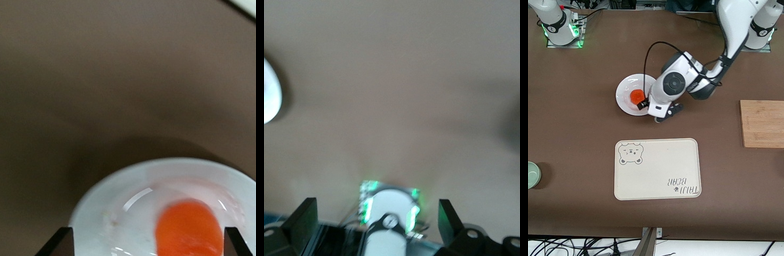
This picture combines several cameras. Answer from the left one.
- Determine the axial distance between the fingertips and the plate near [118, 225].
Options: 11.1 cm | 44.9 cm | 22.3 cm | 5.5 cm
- 11.1 cm
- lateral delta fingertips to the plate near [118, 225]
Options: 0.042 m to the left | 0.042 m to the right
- 0.042 m to the left
